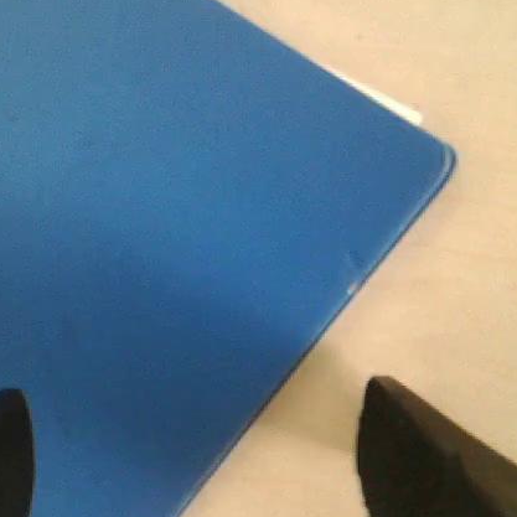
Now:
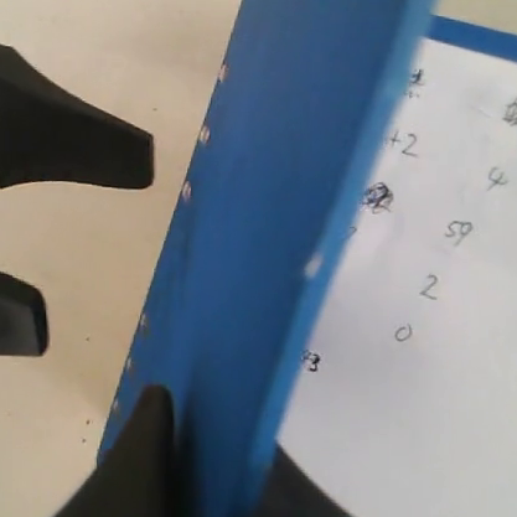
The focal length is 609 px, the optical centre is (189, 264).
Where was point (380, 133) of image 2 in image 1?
moved
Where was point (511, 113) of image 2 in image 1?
out of view
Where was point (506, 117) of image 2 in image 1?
out of view
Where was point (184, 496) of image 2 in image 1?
on the gripper
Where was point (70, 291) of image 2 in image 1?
out of view
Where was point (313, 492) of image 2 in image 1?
on the gripper
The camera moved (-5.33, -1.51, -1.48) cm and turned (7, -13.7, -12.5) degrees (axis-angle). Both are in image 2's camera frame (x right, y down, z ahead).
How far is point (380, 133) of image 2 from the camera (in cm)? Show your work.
In image 1: it moved, so can't triangulate
Depth ≈ 6.5 cm
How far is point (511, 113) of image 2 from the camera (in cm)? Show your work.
In image 1: out of view, so can't triangulate
Depth ≈ 17.4 cm
